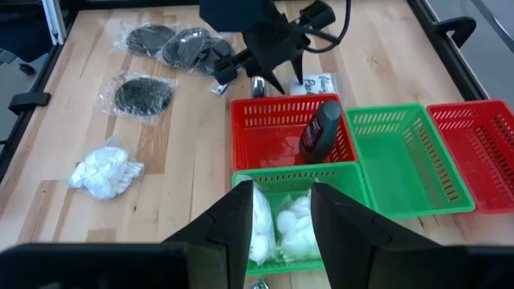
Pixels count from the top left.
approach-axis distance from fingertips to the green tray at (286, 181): 0.198 meters
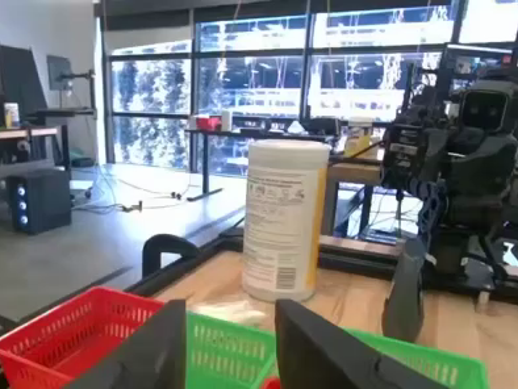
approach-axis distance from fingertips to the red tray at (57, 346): 0.283 meters
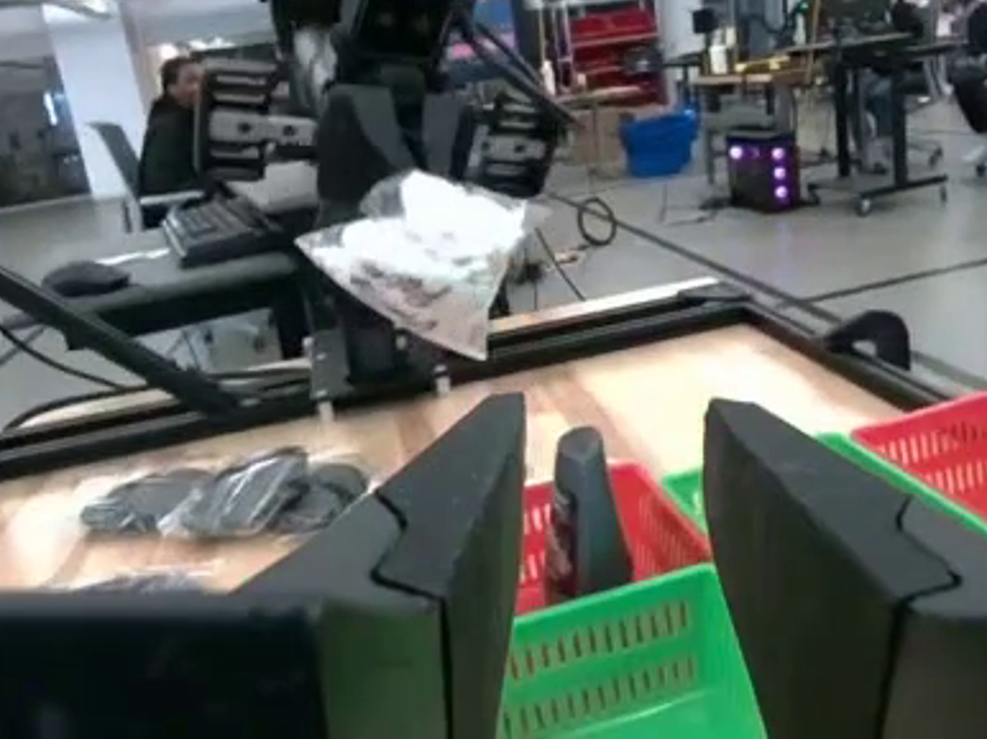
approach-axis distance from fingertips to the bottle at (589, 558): 0.210 meters
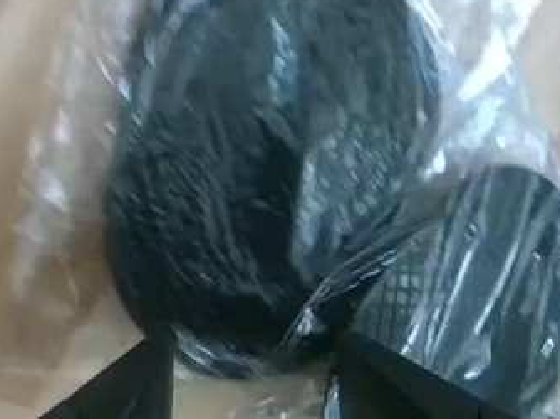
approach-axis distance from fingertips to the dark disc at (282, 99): 0.026 meters
